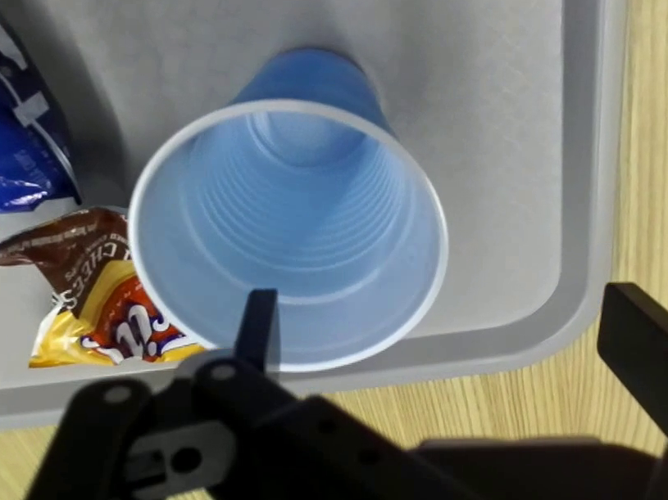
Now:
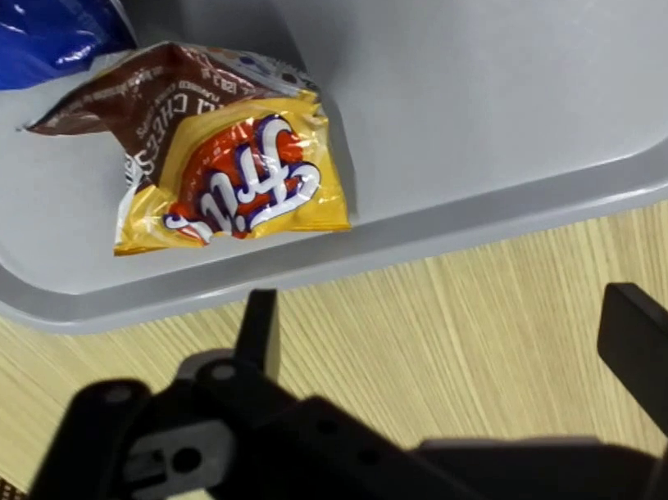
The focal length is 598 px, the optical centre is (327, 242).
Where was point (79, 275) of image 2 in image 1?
out of view
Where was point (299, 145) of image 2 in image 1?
hidden
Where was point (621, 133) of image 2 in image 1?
[489, 308]
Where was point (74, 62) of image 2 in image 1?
[20, 205]
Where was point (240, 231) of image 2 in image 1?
[151, 355]
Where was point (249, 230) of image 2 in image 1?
[159, 354]
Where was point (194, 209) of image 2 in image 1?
[109, 337]
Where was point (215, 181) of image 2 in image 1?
[133, 312]
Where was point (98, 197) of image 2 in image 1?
[24, 306]
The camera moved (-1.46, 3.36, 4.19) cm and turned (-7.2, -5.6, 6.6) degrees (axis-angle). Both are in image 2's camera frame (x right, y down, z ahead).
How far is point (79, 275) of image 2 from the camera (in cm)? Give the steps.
Same point in image 1: out of view, so can't triangulate
Depth by eye ≈ 34.9 cm
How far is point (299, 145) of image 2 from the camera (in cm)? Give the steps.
Same point in image 1: hidden, so can't triangulate
Depth by eye ≈ 26.9 cm
